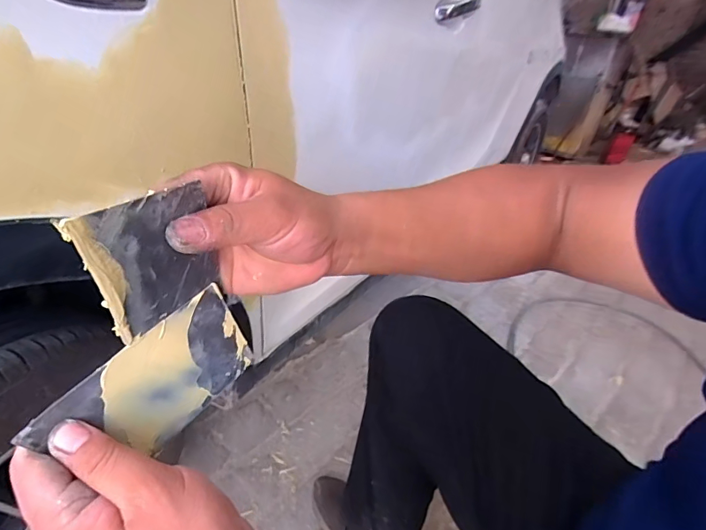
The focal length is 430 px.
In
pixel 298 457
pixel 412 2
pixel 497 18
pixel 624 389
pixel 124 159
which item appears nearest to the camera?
pixel 124 159

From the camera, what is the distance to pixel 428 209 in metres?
0.360

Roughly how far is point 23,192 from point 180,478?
0.283 m

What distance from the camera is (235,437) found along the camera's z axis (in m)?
0.977

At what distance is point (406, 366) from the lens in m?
0.611

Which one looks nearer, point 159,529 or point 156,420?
point 159,529

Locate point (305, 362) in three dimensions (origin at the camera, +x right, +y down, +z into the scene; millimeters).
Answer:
(-136, 274, 1196)

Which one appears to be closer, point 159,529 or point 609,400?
point 159,529

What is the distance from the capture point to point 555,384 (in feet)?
3.981

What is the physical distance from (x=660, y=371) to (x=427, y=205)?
1.389 meters

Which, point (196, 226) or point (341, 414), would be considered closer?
point (196, 226)

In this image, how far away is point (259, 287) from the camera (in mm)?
303

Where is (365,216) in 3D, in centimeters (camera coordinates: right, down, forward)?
(0.8, -3.6, 32.6)

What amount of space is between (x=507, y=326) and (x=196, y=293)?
52.09 inches

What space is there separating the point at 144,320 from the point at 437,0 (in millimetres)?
903

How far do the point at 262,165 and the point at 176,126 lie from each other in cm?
13.4

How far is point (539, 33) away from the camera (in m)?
1.534

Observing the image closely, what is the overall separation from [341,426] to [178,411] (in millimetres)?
800

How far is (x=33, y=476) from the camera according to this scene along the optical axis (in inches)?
8.20

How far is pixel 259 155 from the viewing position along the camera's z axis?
0.570 metres

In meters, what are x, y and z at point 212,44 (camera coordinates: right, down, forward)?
(-0.169, -0.263, 0.502)

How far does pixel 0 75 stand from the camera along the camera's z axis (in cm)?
32.2

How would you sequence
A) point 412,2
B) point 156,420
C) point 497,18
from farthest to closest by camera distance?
point 497,18
point 412,2
point 156,420
